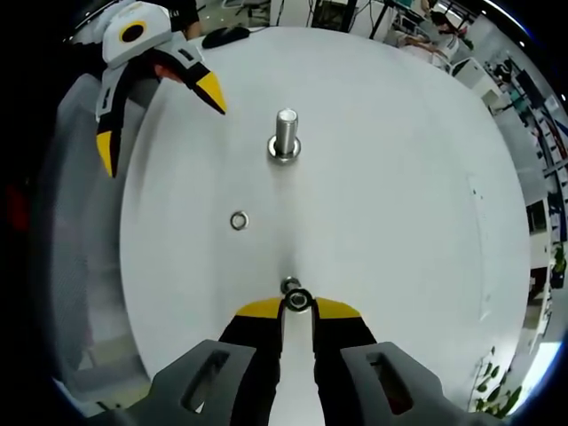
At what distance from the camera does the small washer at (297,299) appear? 12.8 cm or so.
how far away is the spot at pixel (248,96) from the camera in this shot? Maybe 23.0 cm.
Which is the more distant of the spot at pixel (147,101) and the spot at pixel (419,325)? Probably the spot at pixel (147,101).
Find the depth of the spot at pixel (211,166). Somewhere near 20.4 cm.
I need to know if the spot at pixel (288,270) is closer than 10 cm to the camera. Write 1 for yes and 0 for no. 0
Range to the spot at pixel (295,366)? Around 16.3 cm.
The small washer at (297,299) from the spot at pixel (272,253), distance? Best guess: 6.9 cm.
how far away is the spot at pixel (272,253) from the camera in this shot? The spot at pixel (272,253) sits about 18.9 cm away.
